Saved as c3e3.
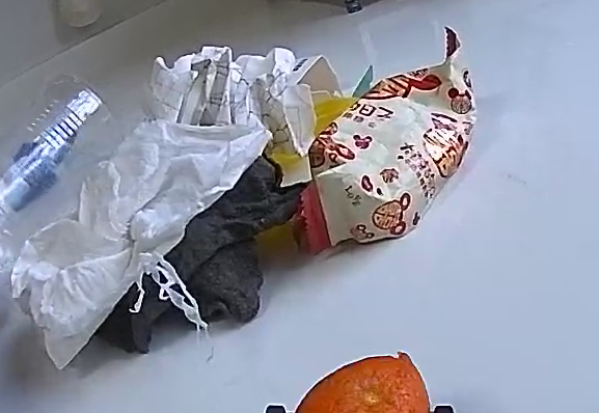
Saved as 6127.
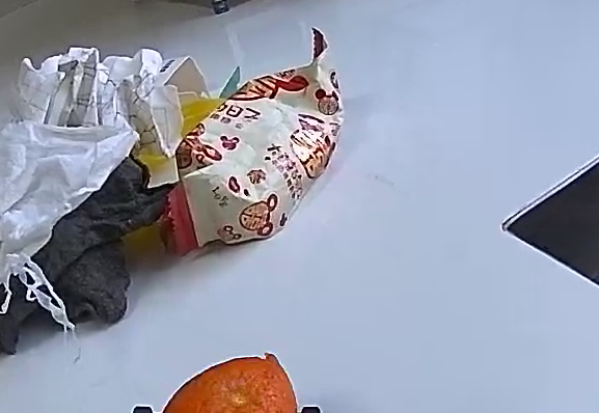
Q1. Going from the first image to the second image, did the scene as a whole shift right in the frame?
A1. no

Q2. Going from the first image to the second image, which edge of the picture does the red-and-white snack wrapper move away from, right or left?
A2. right

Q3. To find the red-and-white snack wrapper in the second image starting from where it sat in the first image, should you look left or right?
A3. left

